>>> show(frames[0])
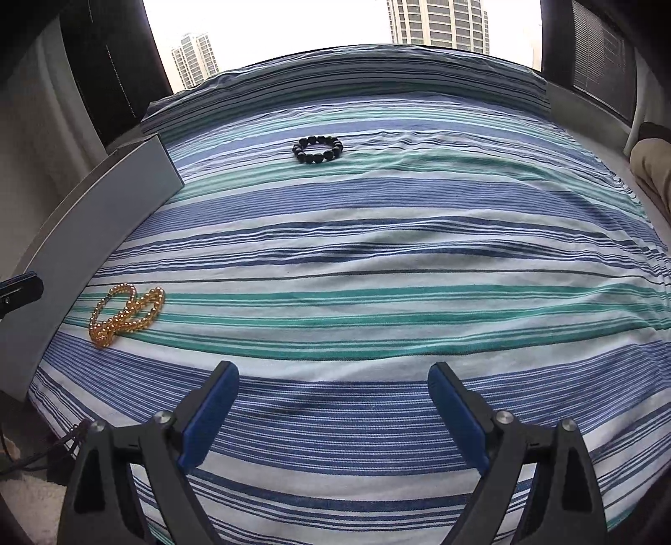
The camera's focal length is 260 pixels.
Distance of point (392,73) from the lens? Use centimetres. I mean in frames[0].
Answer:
42.3
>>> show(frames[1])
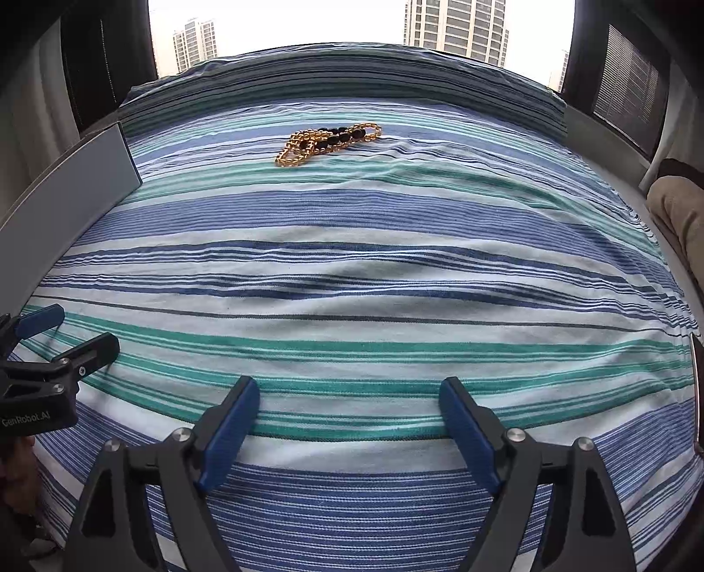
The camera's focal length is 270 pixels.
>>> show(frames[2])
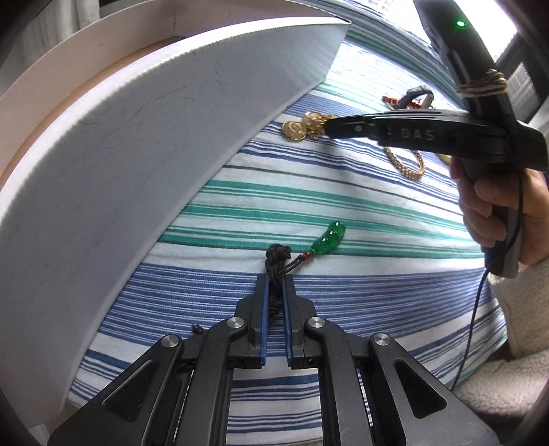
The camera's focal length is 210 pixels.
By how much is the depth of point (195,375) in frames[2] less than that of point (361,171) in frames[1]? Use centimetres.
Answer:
17.7
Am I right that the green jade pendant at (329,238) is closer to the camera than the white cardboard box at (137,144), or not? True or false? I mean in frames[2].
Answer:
False.
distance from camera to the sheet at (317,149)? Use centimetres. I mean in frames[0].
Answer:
30.4
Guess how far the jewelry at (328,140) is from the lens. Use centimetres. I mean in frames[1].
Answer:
25.1
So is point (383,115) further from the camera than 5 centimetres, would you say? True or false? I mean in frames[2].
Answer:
True.
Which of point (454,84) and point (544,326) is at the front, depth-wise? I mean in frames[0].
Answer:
point (544,326)
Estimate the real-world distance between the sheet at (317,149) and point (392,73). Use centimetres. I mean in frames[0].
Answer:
36.6
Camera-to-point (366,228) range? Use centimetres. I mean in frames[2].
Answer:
15.8
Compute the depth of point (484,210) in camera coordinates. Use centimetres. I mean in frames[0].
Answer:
19.3
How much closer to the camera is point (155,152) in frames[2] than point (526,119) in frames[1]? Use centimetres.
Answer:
33.1
